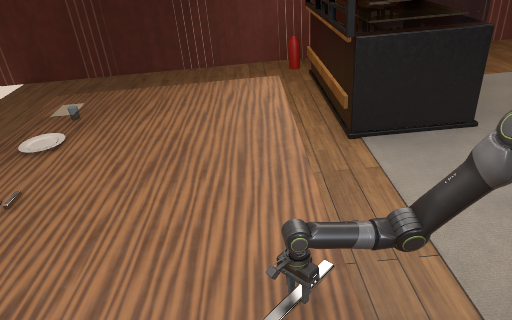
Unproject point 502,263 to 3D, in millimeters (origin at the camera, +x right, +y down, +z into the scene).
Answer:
(1456, 611, 2244)

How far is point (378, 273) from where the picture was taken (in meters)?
2.273

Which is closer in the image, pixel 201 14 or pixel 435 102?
pixel 435 102

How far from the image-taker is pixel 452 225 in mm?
2568

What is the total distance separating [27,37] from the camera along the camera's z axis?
20.681 ft

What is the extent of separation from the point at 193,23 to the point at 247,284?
5788 millimetres

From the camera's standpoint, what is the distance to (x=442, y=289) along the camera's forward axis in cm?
213.4

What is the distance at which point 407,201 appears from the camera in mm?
2838

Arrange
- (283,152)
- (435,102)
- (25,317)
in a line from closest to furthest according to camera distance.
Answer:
(25,317) → (283,152) → (435,102)

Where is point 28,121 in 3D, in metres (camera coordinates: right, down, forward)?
(-1.721, -0.291, 2.873)

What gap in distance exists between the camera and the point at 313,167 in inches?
134.13

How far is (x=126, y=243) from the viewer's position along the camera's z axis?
1.544m

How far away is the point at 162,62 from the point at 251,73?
1653 mm

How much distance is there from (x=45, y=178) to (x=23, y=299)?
2.978 feet

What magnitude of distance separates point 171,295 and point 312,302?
0.473 meters

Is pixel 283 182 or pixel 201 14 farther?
pixel 201 14

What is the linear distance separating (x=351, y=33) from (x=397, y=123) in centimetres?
104.7

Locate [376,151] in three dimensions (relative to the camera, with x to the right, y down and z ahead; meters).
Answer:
(1.123, -0.079, 3.539)

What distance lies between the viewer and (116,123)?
2694 mm

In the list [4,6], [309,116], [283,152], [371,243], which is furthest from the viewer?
[4,6]

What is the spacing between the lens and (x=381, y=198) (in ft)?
9.586

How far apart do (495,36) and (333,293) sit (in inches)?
283.50

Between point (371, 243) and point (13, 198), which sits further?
point (13, 198)
